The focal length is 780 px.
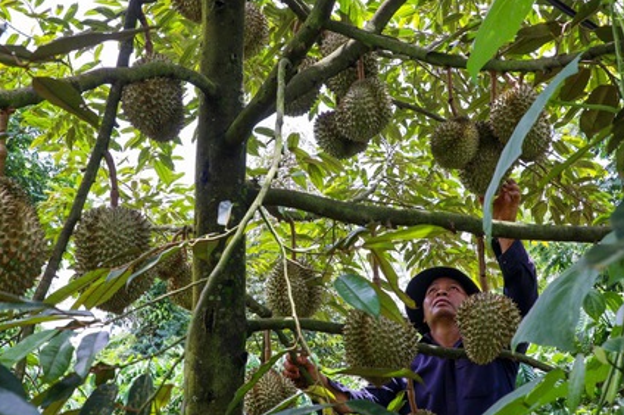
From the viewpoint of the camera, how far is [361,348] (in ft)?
5.42

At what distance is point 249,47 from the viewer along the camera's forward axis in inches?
78.8

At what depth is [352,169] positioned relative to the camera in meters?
3.04

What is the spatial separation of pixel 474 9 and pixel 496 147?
0.77 m

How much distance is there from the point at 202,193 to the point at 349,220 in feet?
1.14

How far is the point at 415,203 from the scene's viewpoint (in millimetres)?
2309

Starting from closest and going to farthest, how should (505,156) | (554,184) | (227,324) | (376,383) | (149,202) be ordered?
(505,156), (376,383), (227,324), (554,184), (149,202)

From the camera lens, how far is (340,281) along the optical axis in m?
0.81

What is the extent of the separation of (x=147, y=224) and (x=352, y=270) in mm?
621

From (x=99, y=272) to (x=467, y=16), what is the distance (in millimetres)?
1838

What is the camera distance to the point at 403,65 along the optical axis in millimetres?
2717

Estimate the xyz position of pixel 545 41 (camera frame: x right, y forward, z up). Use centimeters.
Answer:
(40, 135, 28)

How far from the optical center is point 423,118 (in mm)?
2592

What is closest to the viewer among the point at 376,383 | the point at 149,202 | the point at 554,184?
the point at 376,383

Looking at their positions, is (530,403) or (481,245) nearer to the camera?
(530,403)

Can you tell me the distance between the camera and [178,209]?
114 inches

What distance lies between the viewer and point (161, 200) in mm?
2812

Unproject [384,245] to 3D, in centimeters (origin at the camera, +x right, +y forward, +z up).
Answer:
(9, 101, -5)

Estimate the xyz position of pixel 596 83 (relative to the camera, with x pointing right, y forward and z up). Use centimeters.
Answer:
(72, 200, 32)

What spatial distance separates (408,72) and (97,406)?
89.2 inches

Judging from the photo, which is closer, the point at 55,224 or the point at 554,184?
the point at 554,184

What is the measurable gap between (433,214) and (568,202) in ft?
4.17
